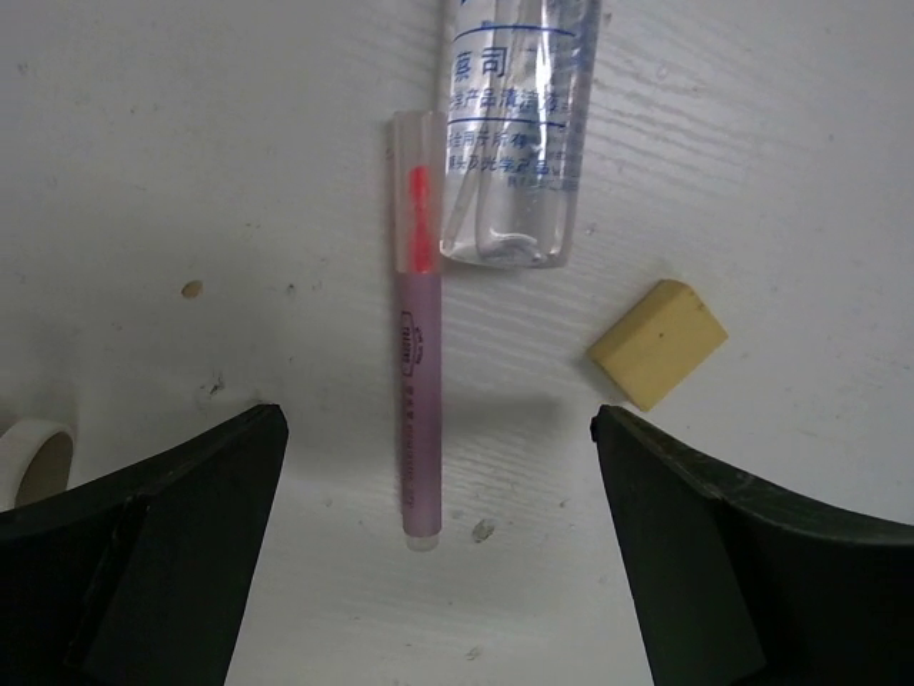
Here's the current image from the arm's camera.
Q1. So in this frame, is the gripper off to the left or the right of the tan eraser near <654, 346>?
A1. left

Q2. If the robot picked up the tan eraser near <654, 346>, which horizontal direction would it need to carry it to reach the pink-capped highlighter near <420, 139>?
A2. left

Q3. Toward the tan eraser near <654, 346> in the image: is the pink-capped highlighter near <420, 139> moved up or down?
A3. down

